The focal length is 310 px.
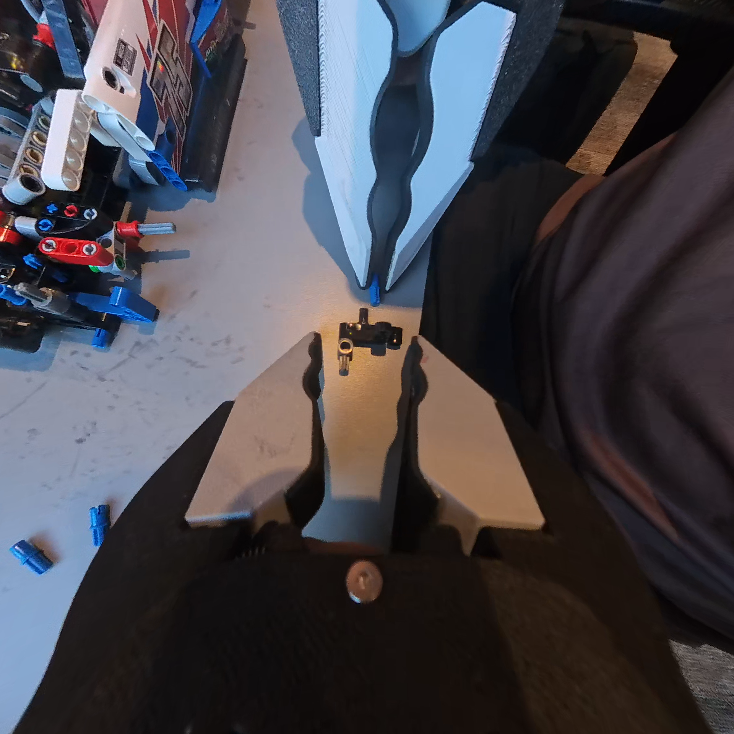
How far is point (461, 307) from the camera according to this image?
0.256m

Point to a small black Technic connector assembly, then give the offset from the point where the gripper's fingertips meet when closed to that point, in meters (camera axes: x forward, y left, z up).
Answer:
(369, 332), offset (-0.001, -0.002, 0.002)

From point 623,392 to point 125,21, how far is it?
283mm

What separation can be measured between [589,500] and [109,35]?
0.224 m

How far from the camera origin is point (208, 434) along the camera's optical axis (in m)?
0.082

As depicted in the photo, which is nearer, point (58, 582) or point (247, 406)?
point (247, 406)

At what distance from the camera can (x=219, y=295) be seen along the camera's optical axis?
156 millimetres

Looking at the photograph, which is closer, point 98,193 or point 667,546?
point 98,193

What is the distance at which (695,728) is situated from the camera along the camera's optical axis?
0.040m

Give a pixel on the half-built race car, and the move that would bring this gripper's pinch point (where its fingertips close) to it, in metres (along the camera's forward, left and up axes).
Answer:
[79, 166], offset (-0.031, 0.113, 0.064)

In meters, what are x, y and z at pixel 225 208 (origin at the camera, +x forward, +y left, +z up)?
(0.165, 0.076, 0.084)

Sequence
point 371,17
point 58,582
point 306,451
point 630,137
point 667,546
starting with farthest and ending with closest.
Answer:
point 630,137
point 667,546
point 58,582
point 371,17
point 306,451

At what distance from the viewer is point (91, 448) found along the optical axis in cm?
13.8

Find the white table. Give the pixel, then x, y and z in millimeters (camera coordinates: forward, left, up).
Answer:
(246,254), at (161, 63, 59)

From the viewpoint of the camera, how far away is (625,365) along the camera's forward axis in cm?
16.4

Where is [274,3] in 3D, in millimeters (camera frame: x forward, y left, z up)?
(192, 58, 227)

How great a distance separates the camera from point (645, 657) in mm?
45

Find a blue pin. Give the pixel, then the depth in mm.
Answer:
[373,294], 157 mm

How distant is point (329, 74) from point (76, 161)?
0.339ft

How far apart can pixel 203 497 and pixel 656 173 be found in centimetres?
25.1

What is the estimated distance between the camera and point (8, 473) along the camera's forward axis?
13.3 centimetres
